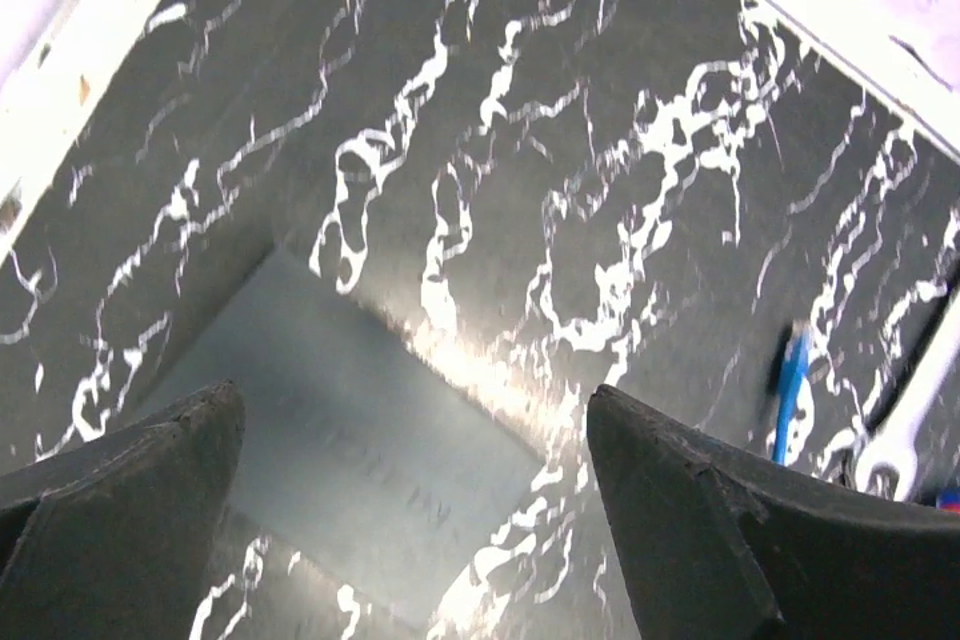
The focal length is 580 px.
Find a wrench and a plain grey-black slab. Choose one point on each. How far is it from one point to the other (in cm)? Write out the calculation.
Wrench: pixel (883, 452), depth ≈ 33.1 cm
Plain grey-black slab: pixel (384, 474), depth ≈ 28.0 cm
Offset across the image ≈ 28.6 cm
Depth offset = 33.1 - 28.0 = 5.1 cm
Distance = √(offset across the image² + depth offset²) = √(28.6² + 5.1²) = 29.1 cm
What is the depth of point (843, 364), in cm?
33.3
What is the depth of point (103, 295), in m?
0.25
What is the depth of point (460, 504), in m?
0.29
